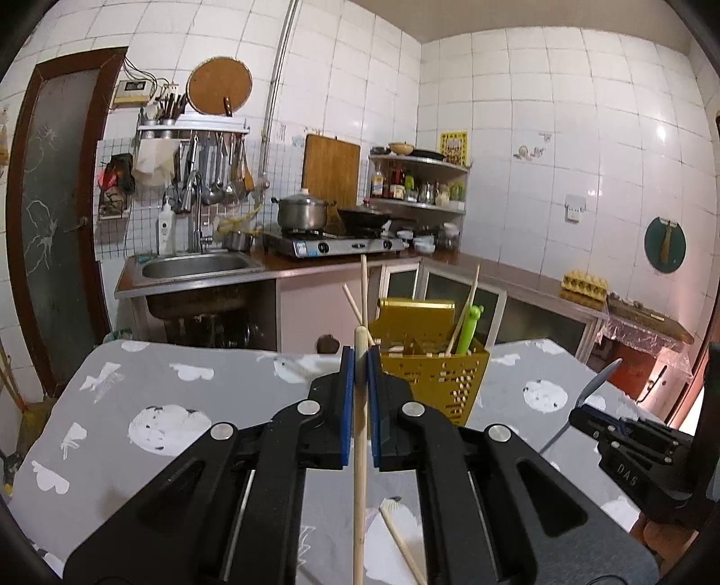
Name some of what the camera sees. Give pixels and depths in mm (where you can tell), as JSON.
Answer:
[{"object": "pot", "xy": [302, 214], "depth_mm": 1247}, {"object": "sink", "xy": [198, 266], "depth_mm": 1002}, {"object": "yellow slotted utensil holder", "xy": [443, 378], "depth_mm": 301}, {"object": "wooden chopstick", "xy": [359, 473]}]

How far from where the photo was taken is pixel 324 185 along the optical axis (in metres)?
1.68

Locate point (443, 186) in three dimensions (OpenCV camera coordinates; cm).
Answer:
(62.0, -73.4, 189.8)

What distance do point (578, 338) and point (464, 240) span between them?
1.18 meters

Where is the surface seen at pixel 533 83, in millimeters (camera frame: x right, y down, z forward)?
(1247, -1459, 1300)

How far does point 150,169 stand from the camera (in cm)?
87.1

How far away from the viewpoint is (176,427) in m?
0.27

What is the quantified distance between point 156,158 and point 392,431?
4.423 feet

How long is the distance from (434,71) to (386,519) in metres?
2.78

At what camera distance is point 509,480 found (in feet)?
0.14

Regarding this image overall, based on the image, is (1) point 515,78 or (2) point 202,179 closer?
(2) point 202,179

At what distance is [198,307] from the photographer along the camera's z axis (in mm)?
914

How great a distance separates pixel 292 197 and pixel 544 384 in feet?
4.01

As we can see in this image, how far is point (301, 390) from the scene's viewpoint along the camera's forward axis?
39.2cm

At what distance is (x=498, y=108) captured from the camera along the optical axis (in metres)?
1.57

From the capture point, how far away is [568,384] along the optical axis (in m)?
0.43

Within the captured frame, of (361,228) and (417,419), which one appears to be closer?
(417,419)

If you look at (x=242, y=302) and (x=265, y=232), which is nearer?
(x=242, y=302)
